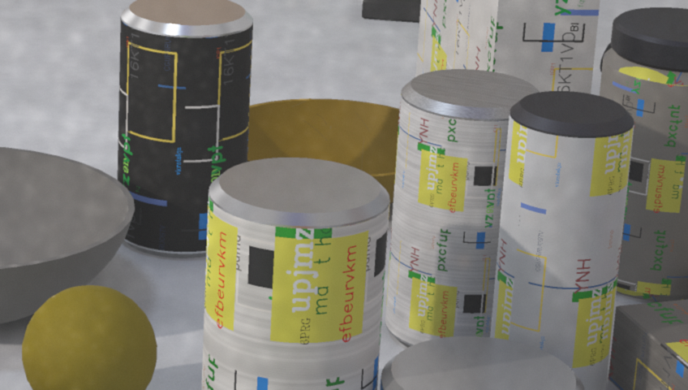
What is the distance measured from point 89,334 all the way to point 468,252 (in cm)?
18.5

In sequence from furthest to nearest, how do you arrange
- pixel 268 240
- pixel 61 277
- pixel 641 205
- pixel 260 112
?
1. pixel 260 112
2. pixel 641 205
3. pixel 61 277
4. pixel 268 240

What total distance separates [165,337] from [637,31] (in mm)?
270

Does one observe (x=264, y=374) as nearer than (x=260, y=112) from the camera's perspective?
Yes

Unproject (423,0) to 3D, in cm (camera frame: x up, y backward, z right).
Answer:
(11.8, -130.0, 4.8)

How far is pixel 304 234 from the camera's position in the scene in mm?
842

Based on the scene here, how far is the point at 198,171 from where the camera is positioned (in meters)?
1.066

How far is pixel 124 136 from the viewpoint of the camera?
107.5 centimetres

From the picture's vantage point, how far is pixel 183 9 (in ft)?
3.509

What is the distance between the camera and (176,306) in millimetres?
1027

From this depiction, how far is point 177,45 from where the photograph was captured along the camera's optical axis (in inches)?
41.02

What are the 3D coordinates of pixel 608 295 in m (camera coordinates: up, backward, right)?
(-0.043, -0.926, 0.114)

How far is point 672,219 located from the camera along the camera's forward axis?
41.14 inches

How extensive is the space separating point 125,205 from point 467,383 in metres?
0.223

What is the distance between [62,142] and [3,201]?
166 mm

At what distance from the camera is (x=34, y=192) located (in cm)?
107.7

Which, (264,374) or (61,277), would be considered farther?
(61,277)

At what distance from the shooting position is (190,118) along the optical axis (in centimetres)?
105.5

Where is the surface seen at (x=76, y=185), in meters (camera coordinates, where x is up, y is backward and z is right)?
(0.005, -1.067, -0.133)

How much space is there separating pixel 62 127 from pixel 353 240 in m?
0.452

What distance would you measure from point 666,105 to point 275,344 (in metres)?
0.268

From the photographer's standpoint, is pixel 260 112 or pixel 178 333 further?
pixel 260 112

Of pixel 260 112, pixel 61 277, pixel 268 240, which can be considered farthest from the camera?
pixel 260 112
